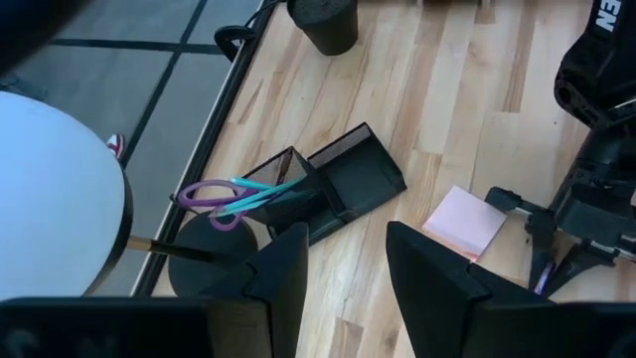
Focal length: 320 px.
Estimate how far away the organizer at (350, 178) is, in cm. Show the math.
Real size ≈ 21.4 cm
Opposite edges: (258, 220), (383, 147)
Size in pixels = √((383 − 258)² + (220 − 147)²) = 145 px
Depth = focal length × real size ÷ size in pixels = 320 × 21.4 ÷ 145 = 47.2 cm
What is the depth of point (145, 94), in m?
2.04
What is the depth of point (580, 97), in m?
0.32
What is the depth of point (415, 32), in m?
0.55
